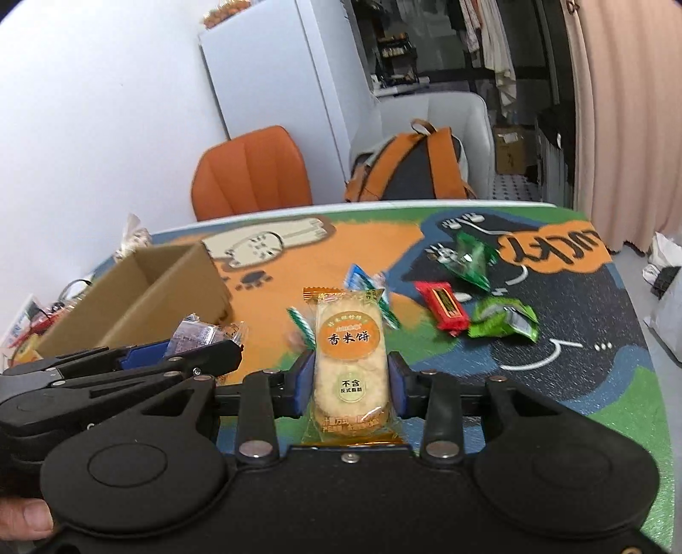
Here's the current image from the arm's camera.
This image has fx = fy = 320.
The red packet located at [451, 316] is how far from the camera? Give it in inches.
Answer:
10.0
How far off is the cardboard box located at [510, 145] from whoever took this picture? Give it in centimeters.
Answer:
229.8
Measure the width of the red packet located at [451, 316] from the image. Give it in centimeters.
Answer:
2.4
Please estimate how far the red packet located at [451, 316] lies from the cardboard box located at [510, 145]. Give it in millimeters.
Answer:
2695
